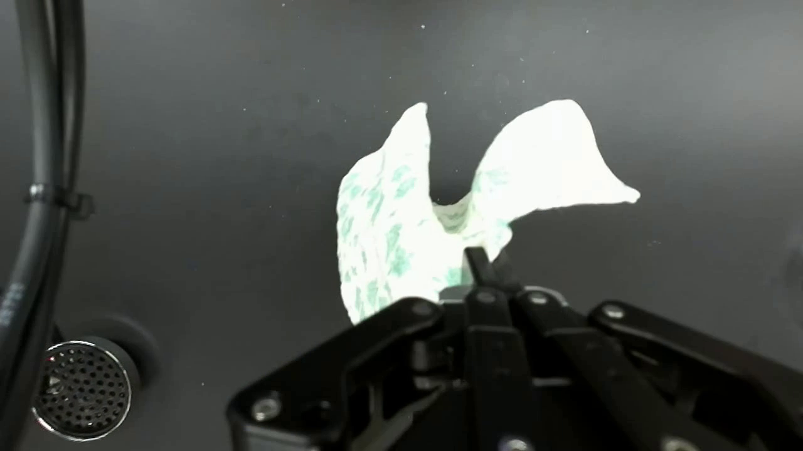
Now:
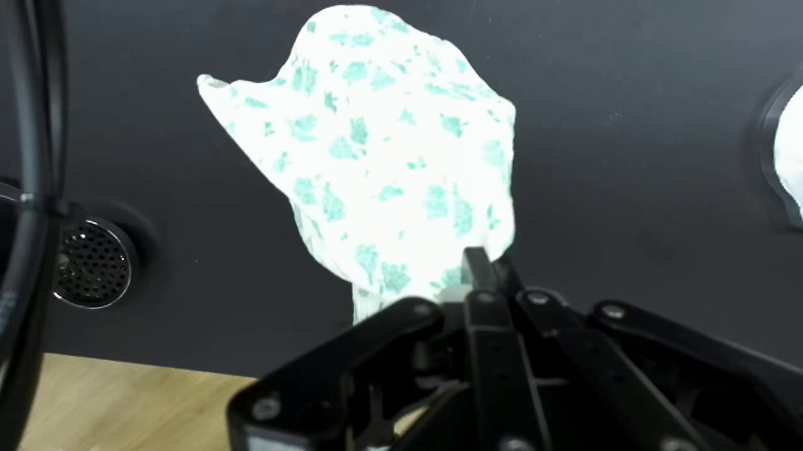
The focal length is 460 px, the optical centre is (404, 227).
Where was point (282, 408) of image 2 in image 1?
on the gripper
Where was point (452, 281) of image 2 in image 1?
moved
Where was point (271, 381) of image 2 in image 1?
on the gripper
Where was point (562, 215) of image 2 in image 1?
hidden
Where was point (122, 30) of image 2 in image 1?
[144, 143]
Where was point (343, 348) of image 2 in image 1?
on the gripper
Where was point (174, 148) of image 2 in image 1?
[187, 262]
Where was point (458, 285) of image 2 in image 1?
moved
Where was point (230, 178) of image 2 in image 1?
[246, 294]
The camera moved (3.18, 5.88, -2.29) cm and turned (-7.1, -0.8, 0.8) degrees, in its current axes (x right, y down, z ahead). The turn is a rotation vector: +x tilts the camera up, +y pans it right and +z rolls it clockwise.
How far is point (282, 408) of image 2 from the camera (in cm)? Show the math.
In image 1: it moves with the camera, so can't triangulate
Depth by eye ≈ 8.5 cm
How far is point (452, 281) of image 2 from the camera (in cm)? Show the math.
In image 1: it moved, so can't triangulate
Depth by eye ≈ 16.3 cm
